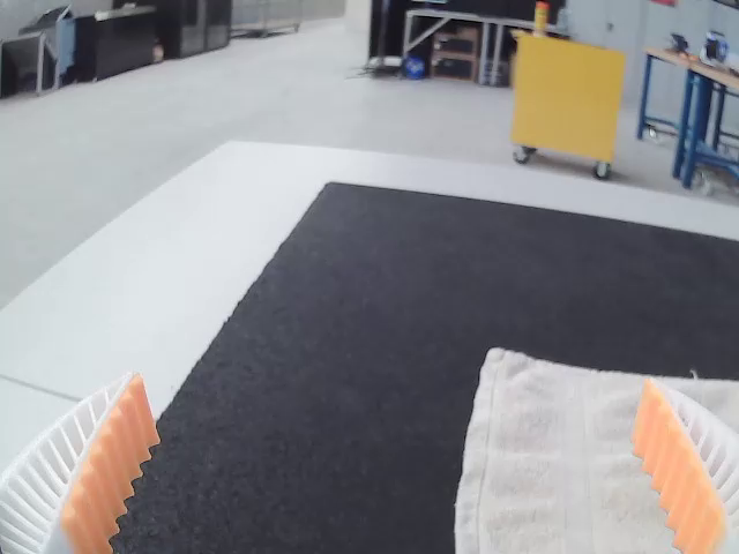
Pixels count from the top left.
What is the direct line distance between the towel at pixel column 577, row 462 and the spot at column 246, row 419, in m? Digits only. 0.23
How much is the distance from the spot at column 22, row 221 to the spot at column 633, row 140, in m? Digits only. 4.68
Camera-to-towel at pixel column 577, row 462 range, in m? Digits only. 0.40
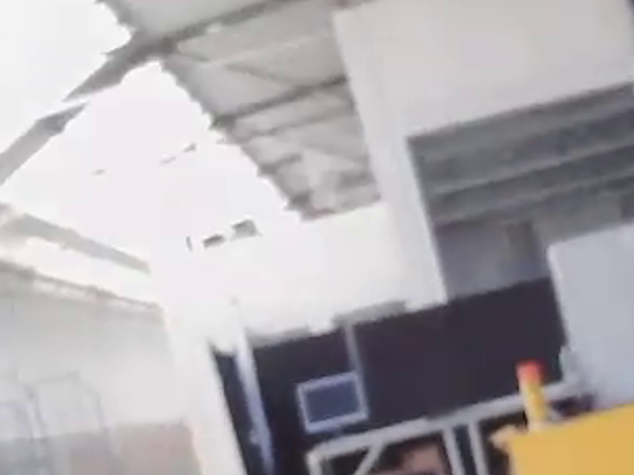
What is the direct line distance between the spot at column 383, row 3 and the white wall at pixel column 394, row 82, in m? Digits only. 0.62
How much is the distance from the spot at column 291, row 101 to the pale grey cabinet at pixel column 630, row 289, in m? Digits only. 3.87
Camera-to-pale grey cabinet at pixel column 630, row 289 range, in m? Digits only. 7.34
